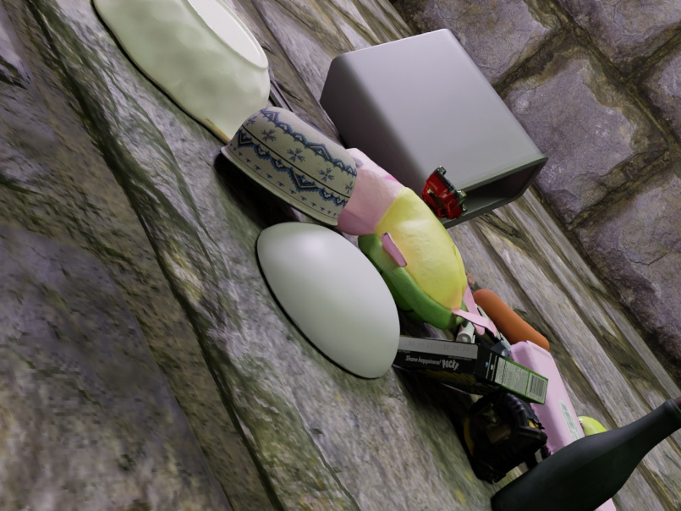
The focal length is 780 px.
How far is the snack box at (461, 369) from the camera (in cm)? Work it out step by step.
Opposite edges: (395, 355), (548, 381)
True size ≈ 13.9 cm
Apparent size = √((548 − 395)² + (381 − 355)²) = 155 px
Distance from the camera = focal length × true size ÷ apparent size = 780 × 13.9 ÷ 155 = 69.9 cm
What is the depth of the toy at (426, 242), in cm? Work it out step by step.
Opposite edges: (348, 149), (495, 336)
True size ≈ 23.2 cm
Apparent size = √((495 − 348)² + (336 − 149)²) = 238 px
Distance from the camera = focal length × true size ÷ apparent size = 780 × 23.2 ÷ 238 = 76.0 cm
